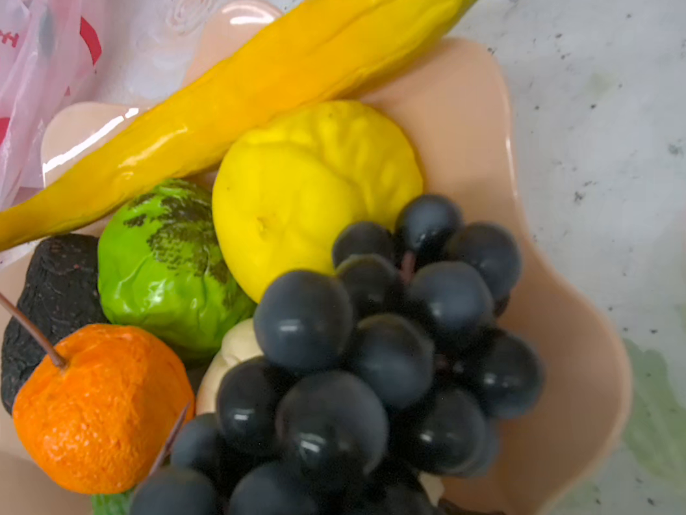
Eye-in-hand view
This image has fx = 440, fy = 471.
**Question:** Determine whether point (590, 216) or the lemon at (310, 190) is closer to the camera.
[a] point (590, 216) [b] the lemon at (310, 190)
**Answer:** b

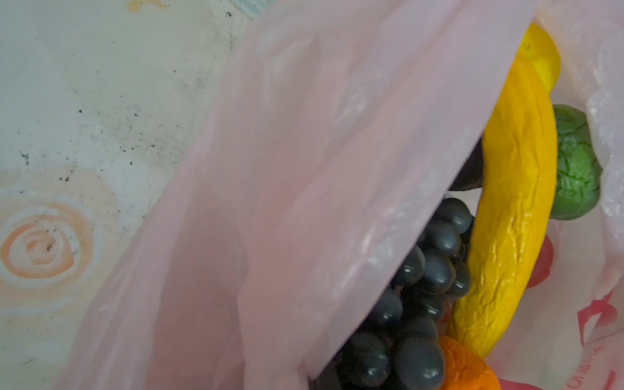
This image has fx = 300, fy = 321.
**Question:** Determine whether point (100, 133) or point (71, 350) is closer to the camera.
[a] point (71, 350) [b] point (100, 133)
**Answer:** a

